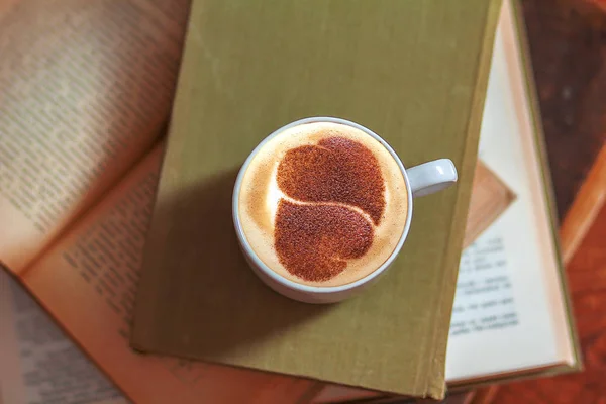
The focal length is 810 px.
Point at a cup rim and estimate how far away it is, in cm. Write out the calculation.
Location: (276, 274)
Opposite edges: (247, 254), (403, 165)
Size in the image = √((403 − 247)² + (254 − 165)²) = 180 px
Real size ≈ 8.9 cm
Depth = focal length × real size / size in the image = 810 × 8.9 / 180 = 40.0 cm
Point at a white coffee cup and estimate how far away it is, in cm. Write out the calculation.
Location: (414, 188)
Opposite edges: (257, 273), (448, 160)
Size in the image = √((448 − 257)² + (273 − 160)²) = 222 px
Real size ≈ 11.3 cm
Depth = focal length × real size / size in the image = 810 × 11.3 / 222 = 41.2 cm
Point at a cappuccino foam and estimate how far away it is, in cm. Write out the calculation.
Location: (323, 203)
Opposite edges: (240, 197), (406, 211)
Size in the image = √((406 − 240)² + (211 − 197)²) = 167 px
Real size ≈ 8.4 cm
Depth = focal length × real size / size in the image = 810 × 8.4 / 167 = 40.7 cm
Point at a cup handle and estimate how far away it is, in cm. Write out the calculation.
Location: (431, 177)
Opposite edges: (410, 184), (456, 168)
Size in the image = √((456 − 410)² + (184 − 168)²) = 49 px
Real size ≈ 2.4 cm
Depth = focal length × real size / size in the image = 810 × 2.4 / 49 = 39.7 cm
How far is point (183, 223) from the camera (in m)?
0.473
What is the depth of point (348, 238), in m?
0.409
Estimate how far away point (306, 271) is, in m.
0.407
